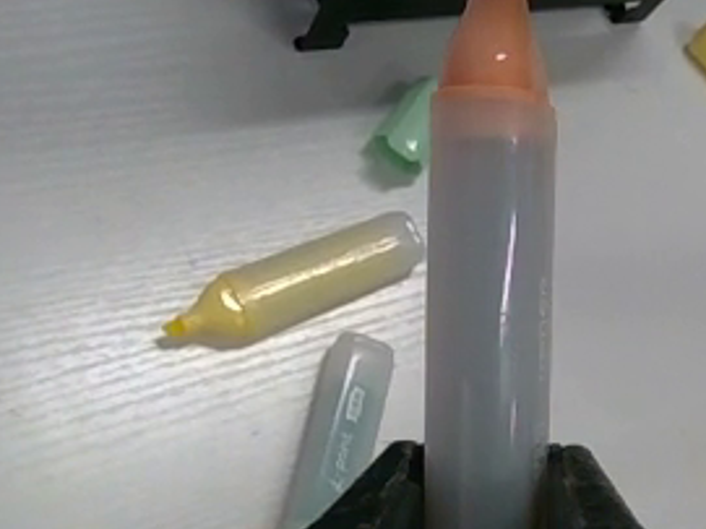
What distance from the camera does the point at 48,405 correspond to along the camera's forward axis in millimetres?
334

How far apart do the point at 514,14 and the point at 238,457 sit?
0.804ft

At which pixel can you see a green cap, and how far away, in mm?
(399, 126), 405 mm

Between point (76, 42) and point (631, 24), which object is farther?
point (631, 24)

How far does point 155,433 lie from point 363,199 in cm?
12.2

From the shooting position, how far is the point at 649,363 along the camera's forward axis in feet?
1.38

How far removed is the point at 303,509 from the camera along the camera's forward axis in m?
0.34

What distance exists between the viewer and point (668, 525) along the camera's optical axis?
391 millimetres

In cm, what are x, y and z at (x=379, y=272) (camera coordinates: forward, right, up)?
(38.5, 1.1, -0.3)

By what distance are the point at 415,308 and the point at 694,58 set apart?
0.22m

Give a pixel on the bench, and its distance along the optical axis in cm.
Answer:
[3,102], 37.0 cm

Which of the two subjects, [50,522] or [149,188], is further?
[149,188]

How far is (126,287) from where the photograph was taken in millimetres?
357

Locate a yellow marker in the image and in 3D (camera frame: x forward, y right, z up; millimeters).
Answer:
[300,280], at (368, -17, -6)

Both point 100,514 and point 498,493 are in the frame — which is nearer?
point 498,493

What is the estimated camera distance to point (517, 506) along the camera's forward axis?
123 millimetres

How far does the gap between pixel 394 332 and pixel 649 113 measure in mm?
184

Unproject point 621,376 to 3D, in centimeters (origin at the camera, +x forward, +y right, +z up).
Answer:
(41.2, 11.1, -4.6)

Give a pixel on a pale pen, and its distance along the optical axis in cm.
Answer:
(339, 428), 35.1 cm

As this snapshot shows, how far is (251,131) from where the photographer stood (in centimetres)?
39.9

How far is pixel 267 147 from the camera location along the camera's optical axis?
398 millimetres
